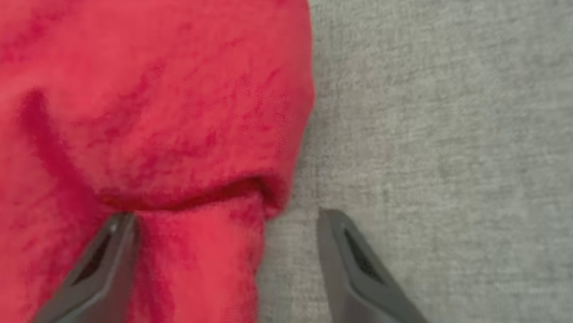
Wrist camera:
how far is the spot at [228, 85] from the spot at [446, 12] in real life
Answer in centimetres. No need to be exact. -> 7 cm
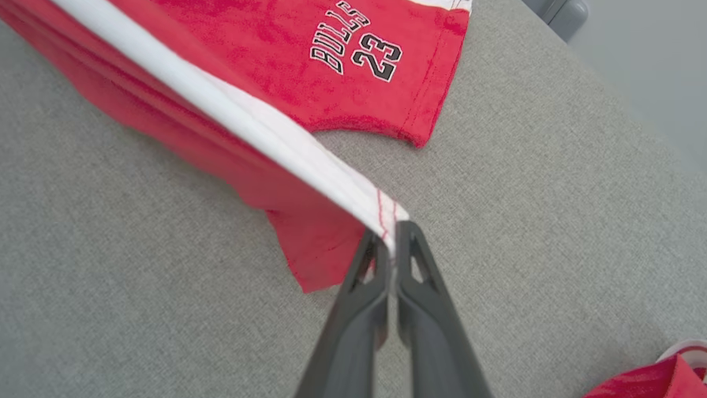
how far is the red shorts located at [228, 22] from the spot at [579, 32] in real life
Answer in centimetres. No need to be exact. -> 56 cm
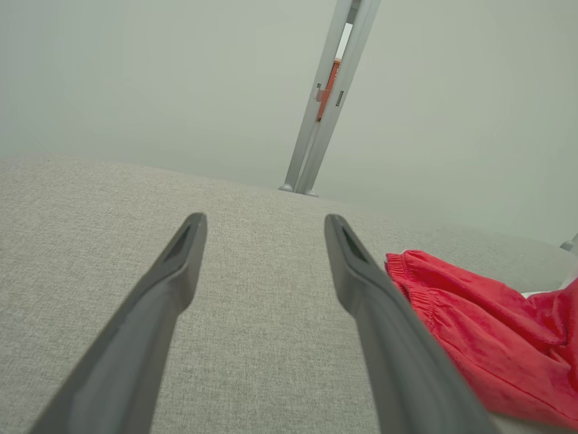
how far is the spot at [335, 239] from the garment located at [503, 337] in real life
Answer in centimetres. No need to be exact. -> 23 cm
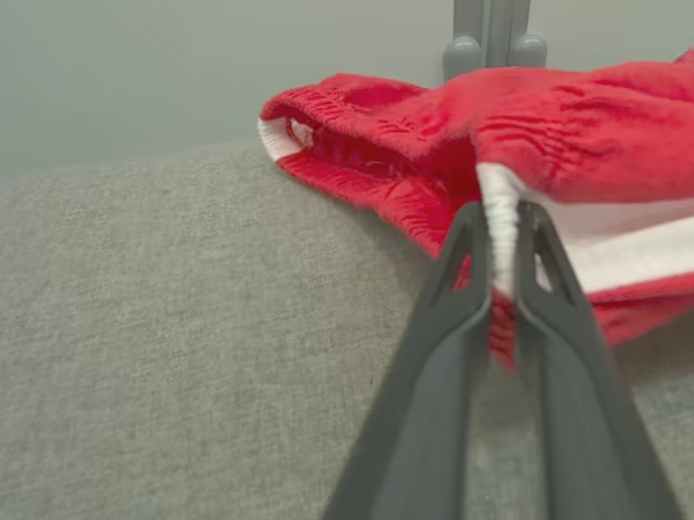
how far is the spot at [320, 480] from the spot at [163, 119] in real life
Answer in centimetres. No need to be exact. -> 47 cm
